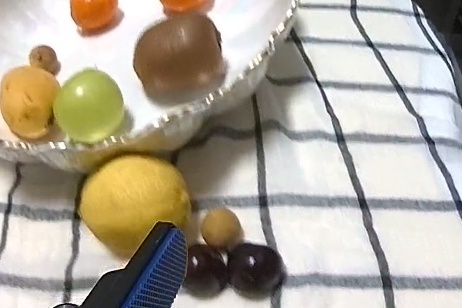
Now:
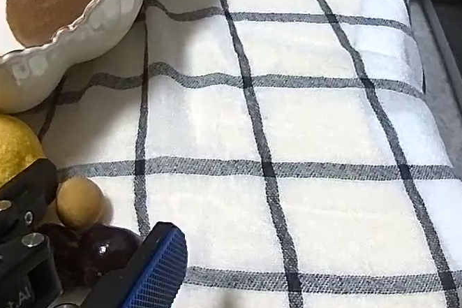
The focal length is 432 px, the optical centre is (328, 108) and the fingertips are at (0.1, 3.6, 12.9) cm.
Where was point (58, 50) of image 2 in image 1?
[208, 110]
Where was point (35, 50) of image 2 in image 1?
[184, 110]
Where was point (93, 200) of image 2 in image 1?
[234, 225]
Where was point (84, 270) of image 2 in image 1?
[232, 277]
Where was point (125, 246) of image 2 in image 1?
[270, 257]
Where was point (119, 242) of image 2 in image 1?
[261, 255]
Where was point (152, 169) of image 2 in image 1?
[274, 202]
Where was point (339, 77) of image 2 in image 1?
[409, 136]
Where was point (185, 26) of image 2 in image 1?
[285, 90]
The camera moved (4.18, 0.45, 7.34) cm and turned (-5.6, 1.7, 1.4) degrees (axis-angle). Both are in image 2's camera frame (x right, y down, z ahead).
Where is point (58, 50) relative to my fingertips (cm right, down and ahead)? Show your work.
In image 1: (208, 110)
Lens distortion: too large to triangulate
Depth ≈ 15.5 cm
Right of the camera ≈ -11.4 cm
Down from the camera ≈ -2.5 cm
Offset = (right, down, depth) - fingertips = (-11.4, -2.5, 15.5) - (0.1, 3.6, 12.9) = (-11.5, -6.1, 2.6) cm
Would closing now pinch that exact spot? no
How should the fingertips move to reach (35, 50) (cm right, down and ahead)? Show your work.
In image 1: (184, 110)
Lens distortion: too large to triangulate
Depth ≈ 14.1 cm
Right of the camera ≈ -11.6 cm
Down from the camera ≈ -2.3 cm
Offset = (right, down, depth) - fingertips = (-11.6, -2.3, 14.1) - (0.1, 3.6, 12.9) = (-11.7, -5.9, 1.2) cm
Would closing now pinch that exact spot? no
